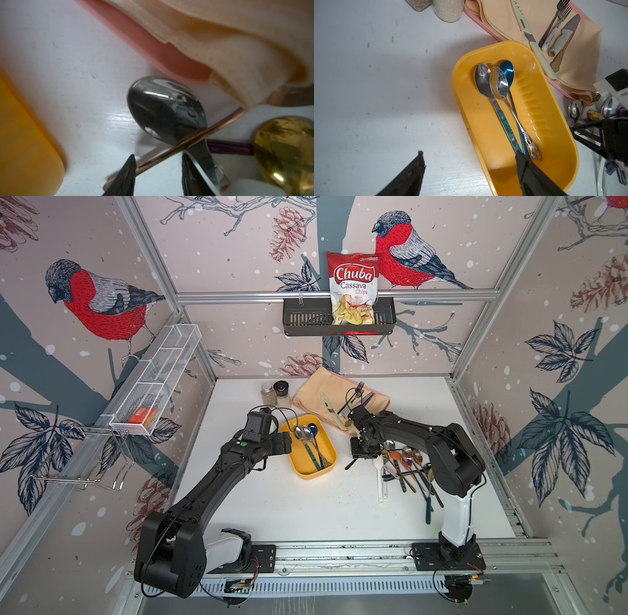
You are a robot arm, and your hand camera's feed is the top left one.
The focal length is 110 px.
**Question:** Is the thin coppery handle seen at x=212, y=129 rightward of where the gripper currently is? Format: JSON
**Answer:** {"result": true}

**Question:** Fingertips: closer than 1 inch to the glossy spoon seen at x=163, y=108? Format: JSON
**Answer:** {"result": false}

